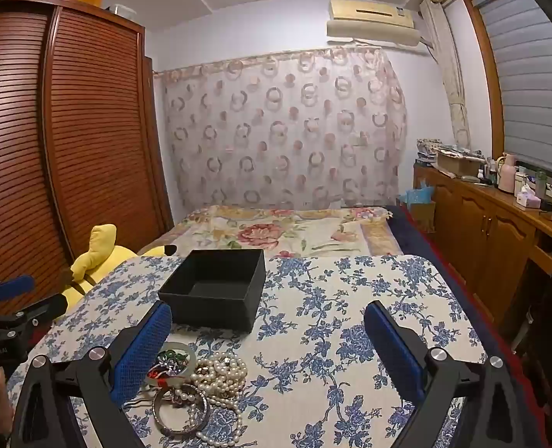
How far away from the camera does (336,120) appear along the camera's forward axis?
1976 mm

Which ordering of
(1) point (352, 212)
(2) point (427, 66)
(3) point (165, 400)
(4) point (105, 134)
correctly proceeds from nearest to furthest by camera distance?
(3) point (165, 400) → (4) point (105, 134) → (1) point (352, 212) → (2) point (427, 66)

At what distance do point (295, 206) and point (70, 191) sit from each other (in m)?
1.90

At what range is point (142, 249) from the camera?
1.07m

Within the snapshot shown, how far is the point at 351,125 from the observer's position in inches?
77.44

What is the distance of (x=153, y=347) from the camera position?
8.2cm

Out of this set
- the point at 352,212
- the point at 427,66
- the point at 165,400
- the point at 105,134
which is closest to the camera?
the point at 165,400

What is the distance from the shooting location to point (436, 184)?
63.32 inches

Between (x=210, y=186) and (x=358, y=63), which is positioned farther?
(x=210, y=186)

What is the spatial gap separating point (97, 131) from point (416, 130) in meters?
2.49

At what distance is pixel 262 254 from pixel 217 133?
204.9 cm

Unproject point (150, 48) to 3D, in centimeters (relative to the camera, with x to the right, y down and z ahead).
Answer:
(-134.6, -198.1, 182.1)

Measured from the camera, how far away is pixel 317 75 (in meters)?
1.85

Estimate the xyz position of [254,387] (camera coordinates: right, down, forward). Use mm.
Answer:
(-22, 173, 209)

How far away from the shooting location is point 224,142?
2153mm

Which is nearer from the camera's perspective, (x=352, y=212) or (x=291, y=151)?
(x=352, y=212)

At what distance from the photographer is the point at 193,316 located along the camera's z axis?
29.2 centimetres

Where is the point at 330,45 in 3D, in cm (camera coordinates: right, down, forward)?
(52.3, -167.3, 172.7)

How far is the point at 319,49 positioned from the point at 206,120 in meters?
1.27

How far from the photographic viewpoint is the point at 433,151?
168.6cm

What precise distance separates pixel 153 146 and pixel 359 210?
1408mm

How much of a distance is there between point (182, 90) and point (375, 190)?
2.13m

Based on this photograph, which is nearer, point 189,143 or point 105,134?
point 105,134
